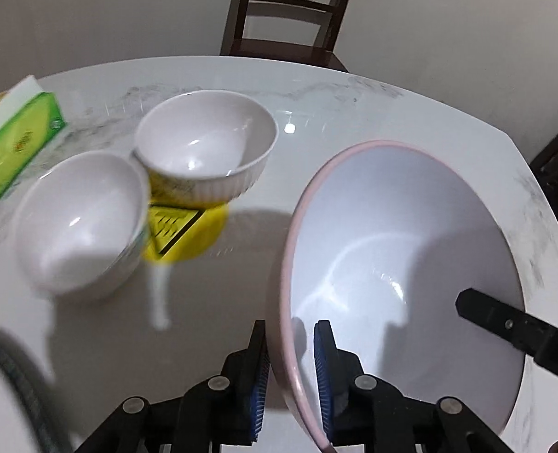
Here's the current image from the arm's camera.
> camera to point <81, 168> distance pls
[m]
about 0.180 m
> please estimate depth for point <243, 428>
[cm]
about 5.9 cm
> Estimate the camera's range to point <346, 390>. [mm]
about 70 mm
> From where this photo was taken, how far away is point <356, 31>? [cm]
about 81.9 cm
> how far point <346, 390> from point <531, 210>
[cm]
about 53.5 cm
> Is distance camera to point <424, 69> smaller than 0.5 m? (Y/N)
N
